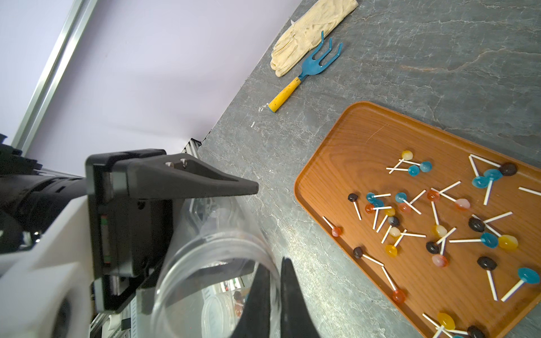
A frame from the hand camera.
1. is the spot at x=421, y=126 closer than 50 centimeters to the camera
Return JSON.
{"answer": true}
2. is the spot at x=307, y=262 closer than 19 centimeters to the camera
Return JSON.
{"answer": false}
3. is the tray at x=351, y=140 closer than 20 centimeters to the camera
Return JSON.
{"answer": false}
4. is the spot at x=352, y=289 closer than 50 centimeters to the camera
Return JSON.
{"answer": true}
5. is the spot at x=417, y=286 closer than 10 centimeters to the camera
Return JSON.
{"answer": false}
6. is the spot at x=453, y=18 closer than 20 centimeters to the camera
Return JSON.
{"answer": false}
